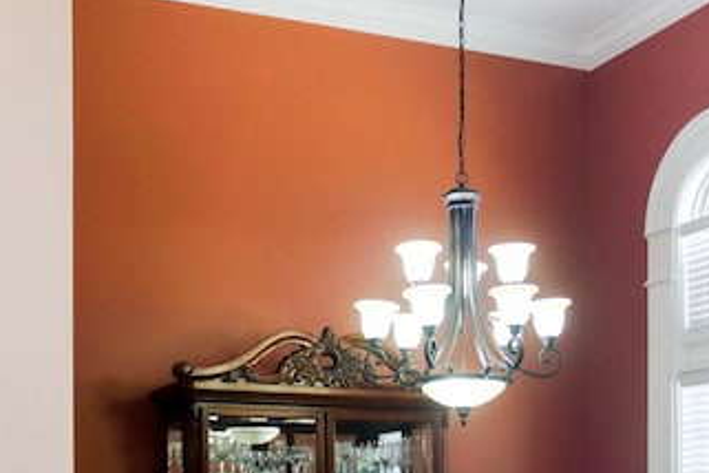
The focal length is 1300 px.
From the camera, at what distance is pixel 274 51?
5975 millimetres

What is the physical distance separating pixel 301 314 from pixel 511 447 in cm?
124

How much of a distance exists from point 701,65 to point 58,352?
14.6 feet

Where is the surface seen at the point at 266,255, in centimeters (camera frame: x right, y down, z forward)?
(-40, 8, 581)

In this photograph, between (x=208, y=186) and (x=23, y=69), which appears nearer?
(x=23, y=69)

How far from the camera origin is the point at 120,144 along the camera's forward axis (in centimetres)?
559

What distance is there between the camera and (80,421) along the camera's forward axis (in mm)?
5314

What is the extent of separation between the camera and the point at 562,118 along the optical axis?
21.4ft

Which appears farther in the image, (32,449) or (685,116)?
(685,116)

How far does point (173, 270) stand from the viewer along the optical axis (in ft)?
18.4

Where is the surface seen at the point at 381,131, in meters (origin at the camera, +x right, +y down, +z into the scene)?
(0.12, -0.49, 6.14)

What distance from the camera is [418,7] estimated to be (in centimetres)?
621

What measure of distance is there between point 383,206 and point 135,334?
1.34 meters

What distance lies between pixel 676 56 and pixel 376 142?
1417 mm

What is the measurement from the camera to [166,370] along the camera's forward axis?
5.53 metres

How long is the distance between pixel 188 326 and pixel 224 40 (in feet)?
4.28

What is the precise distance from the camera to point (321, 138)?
19.7 ft

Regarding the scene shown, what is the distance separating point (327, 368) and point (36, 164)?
3.62 metres

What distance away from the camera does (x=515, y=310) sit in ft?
14.2

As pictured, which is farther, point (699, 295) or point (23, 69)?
point (699, 295)

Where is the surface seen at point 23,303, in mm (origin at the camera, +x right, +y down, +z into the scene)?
(-470, 96, 1828)
